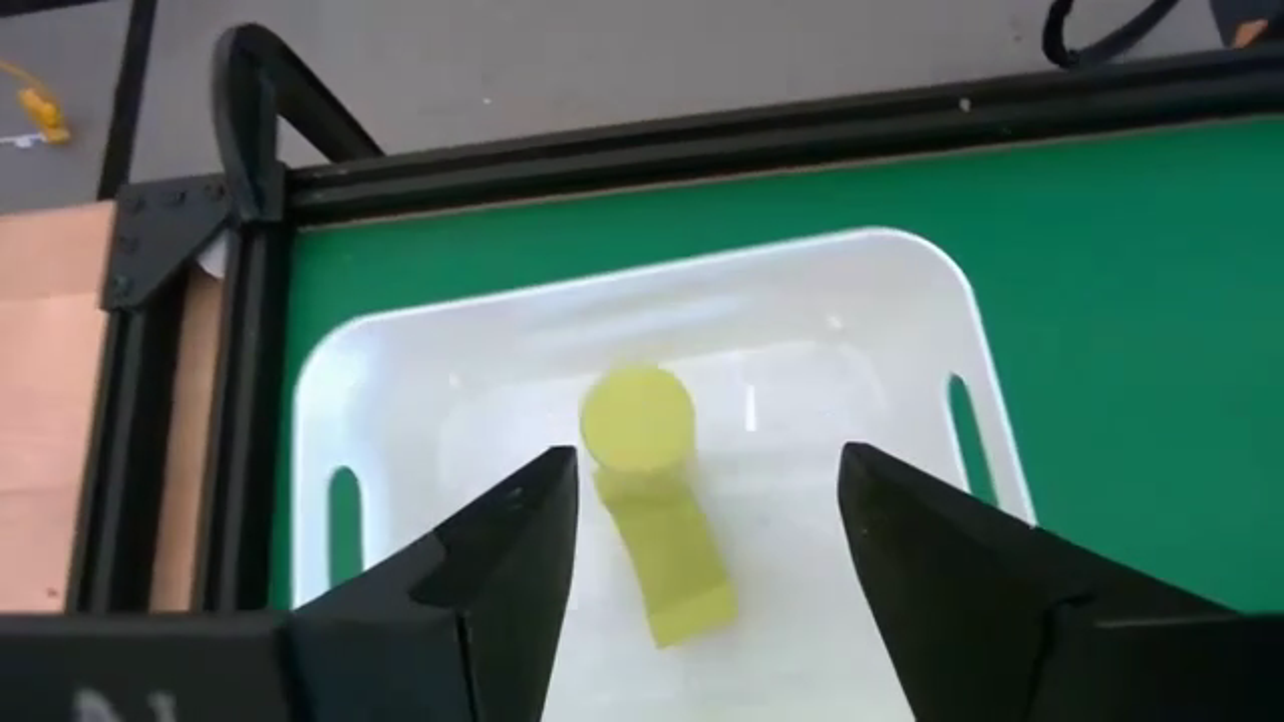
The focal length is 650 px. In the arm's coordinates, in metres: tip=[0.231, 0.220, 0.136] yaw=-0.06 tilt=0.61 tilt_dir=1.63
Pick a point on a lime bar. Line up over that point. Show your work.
Lime bar: at (677, 558)
Going straight down, the gripper lands at: (708, 511)
Error right in the picture ≈ -0.011 m
Error up in the picture ≈ -0.016 m
Picture right, in the arm's axes = (cos(yaw), sin(yaw)) = (cos(-0.06), sin(-0.06)) = (0.998, -0.060)
Picture up, in the arm's axes = (-sin(yaw), cos(yaw)) = (0.060, 0.998)
Move = error right * picture right + error up * picture up = -0.011 * (0.998, -0.060) + (-0.016) * (0.060, 0.998) = (-0.012, -0.015) m
Target = tip + move = (0.231, 0.220) + (-0.012, -0.015) = (0.219, 0.205) m
Length of the move = sqrt((-0.012)^2 + (-0.015)^2) = 0.019 m
Already lined up (within 0.02 m)? 0.019 < 0.02, so yes
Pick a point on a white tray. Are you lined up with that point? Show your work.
White tray: at (404, 430)
Going straight down, the gripper lands at: (708, 511)
Error right in the picture ≈ -0.111 m
Error up in the picture ≈ 0.029 m
Picture right, in the arm's axes = (cos(yaw), sin(yaw)) = (cos(-0.06), sin(-0.06)) = (0.998, -0.060)
Picture up, in the arm's axes = (-sin(yaw), cos(yaw)) = (0.060, 0.998)
Move = error right * picture right + error up * picture up = -0.111 * (0.998, -0.060) + 0.029 * (0.060, 0.998) = (-0.109, 0.036) m
Target = tip + move = (0.231, 0.220) + (-0.109, 0.036) = (0.122, 0.256) m
Length of the move = sqrt((-0.109)^2 + 0.036^2) = 0.115 m
Lined up (within 0.02 m)? 0.115 >= 0.02, so no
